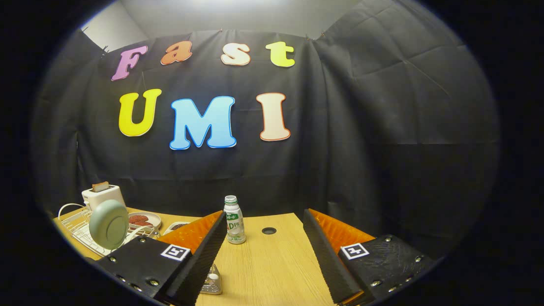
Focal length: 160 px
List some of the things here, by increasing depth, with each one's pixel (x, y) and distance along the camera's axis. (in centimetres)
- white green bottle: [236, 234], 42.4 cm
- white plate: [154, 219], 50.6 cm
- blue letter M: [217, 115], 76.7 cm

